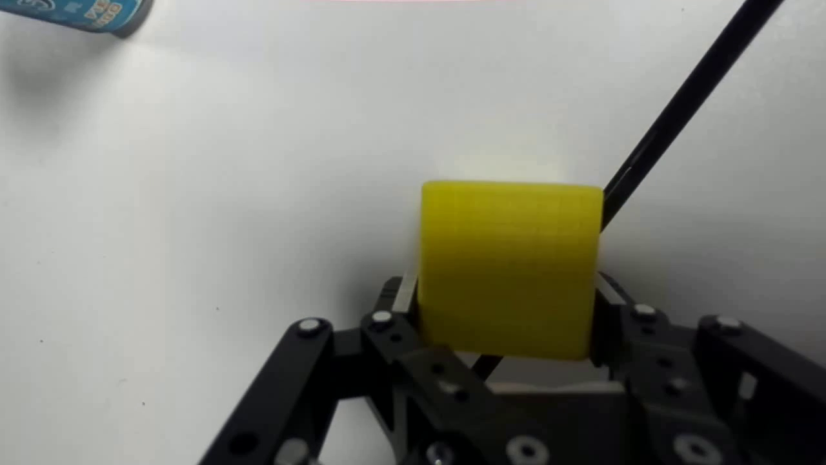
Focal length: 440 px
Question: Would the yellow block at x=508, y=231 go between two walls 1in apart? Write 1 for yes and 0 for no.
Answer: 0

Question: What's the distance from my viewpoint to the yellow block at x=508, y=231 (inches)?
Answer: Around 5.3in.

